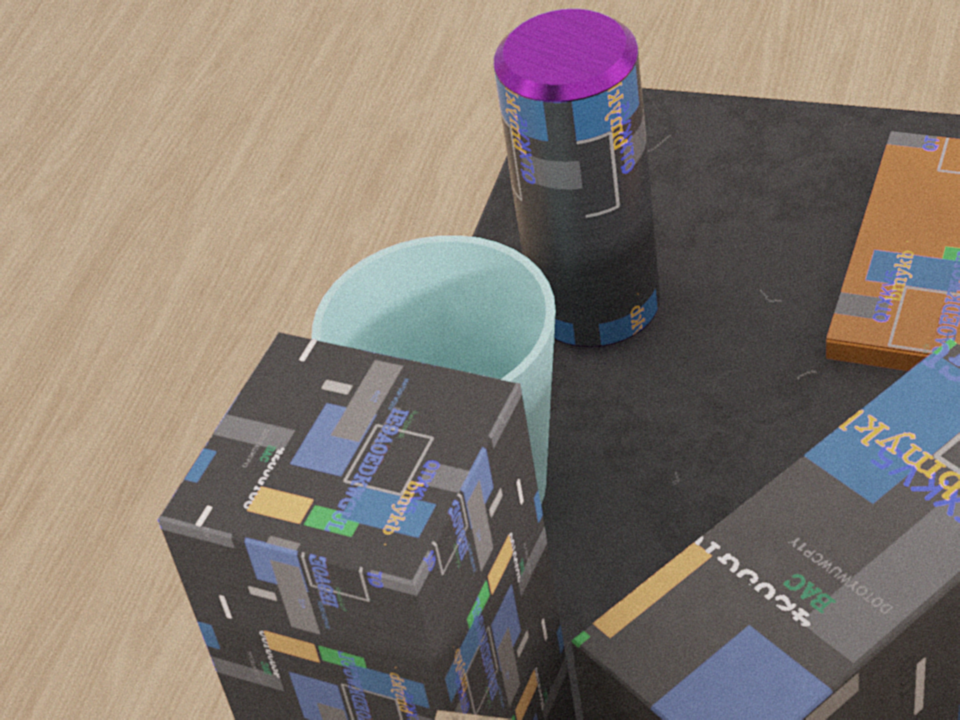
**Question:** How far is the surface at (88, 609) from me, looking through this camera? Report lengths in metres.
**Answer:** 1.84m

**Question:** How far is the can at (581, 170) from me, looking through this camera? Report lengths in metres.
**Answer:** 0.72m

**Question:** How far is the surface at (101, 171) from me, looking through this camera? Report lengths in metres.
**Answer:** 2.30m

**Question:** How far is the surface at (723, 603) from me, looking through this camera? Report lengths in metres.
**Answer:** 0.57m

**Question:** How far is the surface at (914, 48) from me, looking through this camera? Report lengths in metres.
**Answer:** 2.26m

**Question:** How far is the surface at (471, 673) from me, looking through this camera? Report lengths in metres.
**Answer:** 0.53m

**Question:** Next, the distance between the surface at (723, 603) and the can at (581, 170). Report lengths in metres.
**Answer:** 0.21m

